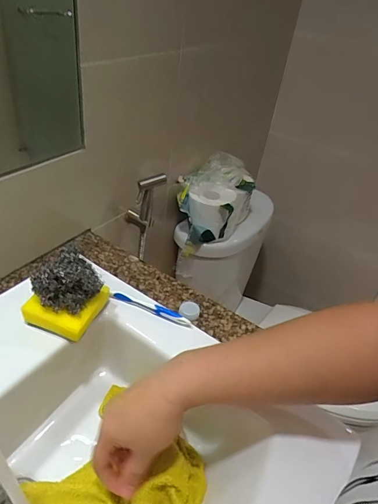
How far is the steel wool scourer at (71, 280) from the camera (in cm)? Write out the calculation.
Edge pixels: (41, 304), (91, 264)
Real span ≈ 7.6 cm
Span in pixels = sqrt((91 - 41)^2 + (304 - 264)^2) = 64 px
Focal length ≈ 380 px
Depth = focal length * real span / span in pixels = 380 * 7.6 / 64 = 45.1 cm
